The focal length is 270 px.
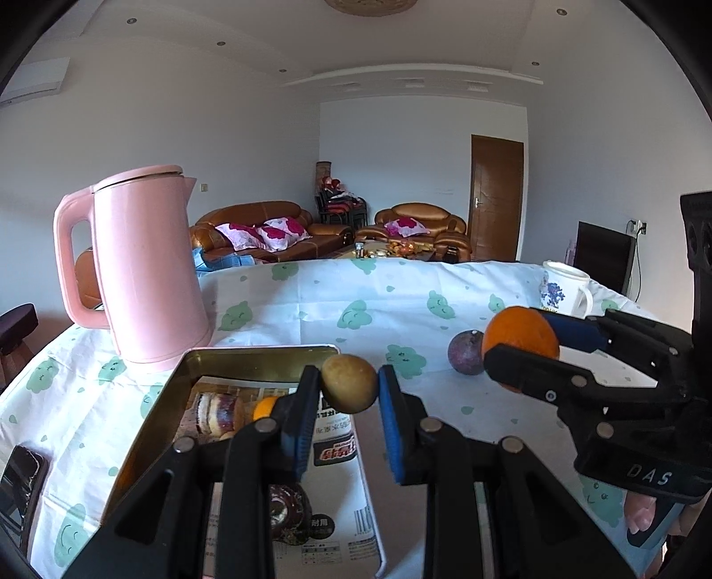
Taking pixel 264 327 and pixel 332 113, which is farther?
pixel 332 113

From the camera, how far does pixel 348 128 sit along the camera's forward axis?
3993 millimetres

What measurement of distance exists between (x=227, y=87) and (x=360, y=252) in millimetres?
2642

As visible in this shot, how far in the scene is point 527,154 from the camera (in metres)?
3.117

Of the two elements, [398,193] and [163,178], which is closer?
[163,178]

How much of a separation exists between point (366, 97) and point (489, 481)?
200.80 inches

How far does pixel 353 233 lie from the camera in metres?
3.800

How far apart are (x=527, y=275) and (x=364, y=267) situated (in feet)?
1.160

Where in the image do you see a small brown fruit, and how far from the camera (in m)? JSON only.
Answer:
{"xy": [349, 383], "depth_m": 0.109}

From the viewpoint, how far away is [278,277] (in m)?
0.425

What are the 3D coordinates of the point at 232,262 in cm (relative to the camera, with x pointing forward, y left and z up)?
(151.5, 69.1, 25.2)

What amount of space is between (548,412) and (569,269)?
1.110 ft

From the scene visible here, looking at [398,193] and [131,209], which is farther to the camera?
[398,193]

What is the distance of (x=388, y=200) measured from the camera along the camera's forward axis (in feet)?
13.827

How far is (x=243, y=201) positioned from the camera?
298.7 cm

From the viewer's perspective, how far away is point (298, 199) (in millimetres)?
4022

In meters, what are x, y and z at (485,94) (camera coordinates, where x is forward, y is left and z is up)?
(2.838, -2.111, 3.235)

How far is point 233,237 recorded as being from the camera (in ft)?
7.461
